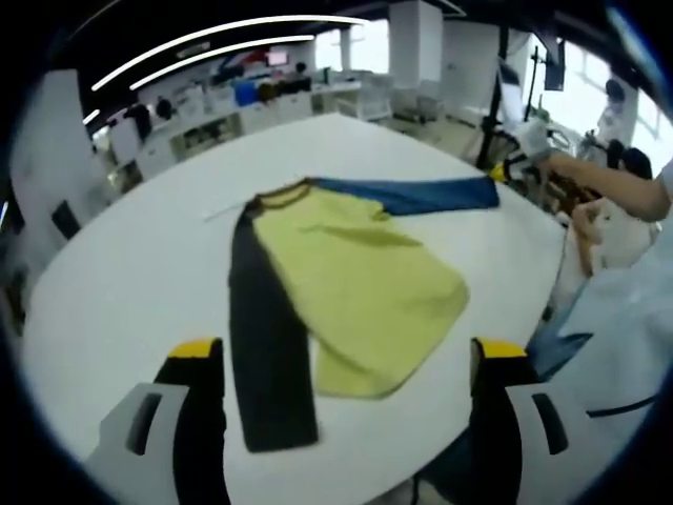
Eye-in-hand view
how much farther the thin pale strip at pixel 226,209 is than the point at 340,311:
7.2 in.
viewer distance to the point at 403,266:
12.7 in.
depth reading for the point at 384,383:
8.3 in.
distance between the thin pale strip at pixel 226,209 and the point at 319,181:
8.9 in.
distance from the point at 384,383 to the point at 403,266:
6.7 in.
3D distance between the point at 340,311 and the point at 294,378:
4.0 in.
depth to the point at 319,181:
19.5 in.
